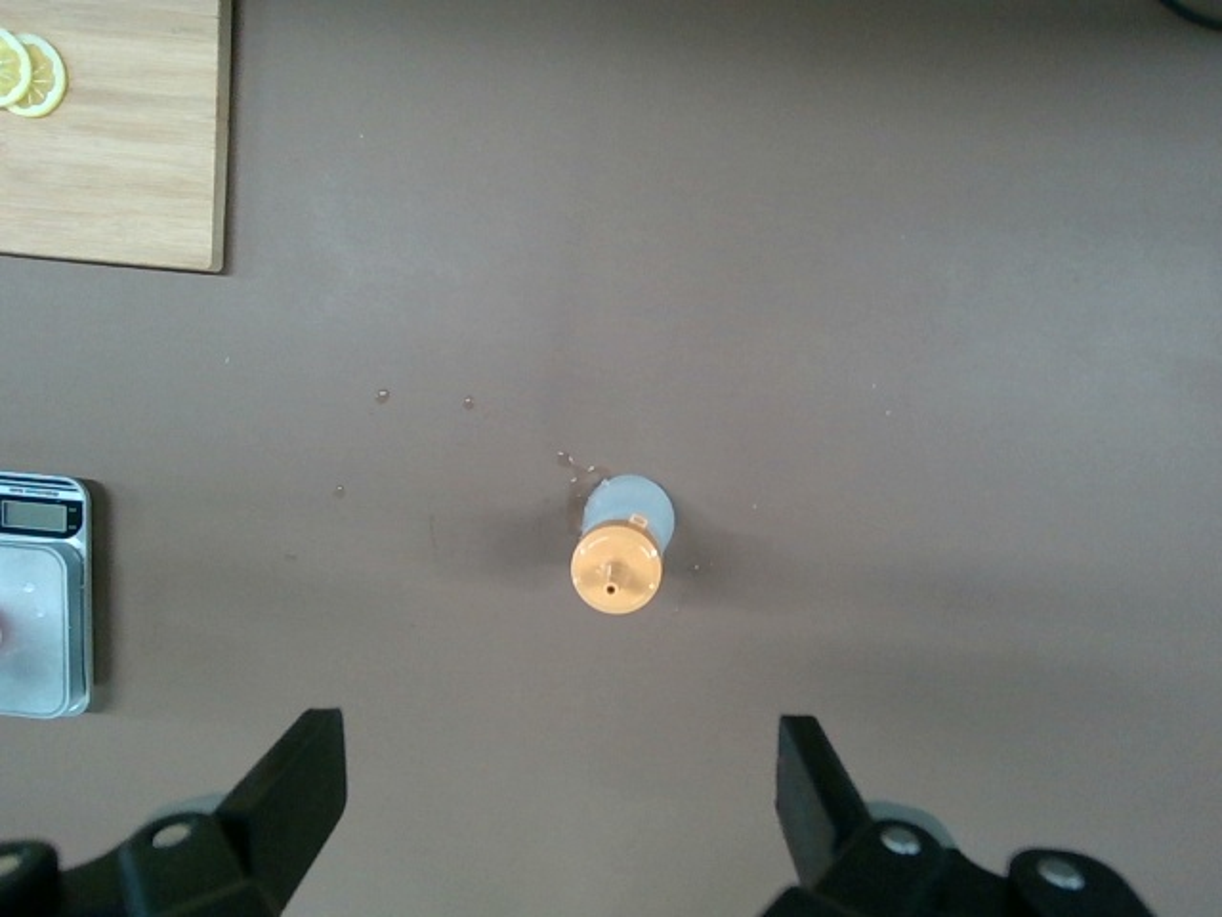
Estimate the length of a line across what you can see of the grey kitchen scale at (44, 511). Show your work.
Actual size ≈ 19.7 cm
Opposite edges: (45, 476), (45, 717)
Size in pixels = 717 - 476 = 241 px
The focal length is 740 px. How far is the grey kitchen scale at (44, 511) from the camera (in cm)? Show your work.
Depth = focal length × actual size / size in pixels = 740 × 19.7 / 241 = 60.5 cm
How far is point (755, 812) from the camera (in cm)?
60.9
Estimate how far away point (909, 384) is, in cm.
56.1
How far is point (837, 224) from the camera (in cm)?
55.1
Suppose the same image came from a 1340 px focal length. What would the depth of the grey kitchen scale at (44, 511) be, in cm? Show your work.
Depth = focal length × actual size / size in pixels = 1340 × 19.7 / 241 = 109.5 cm
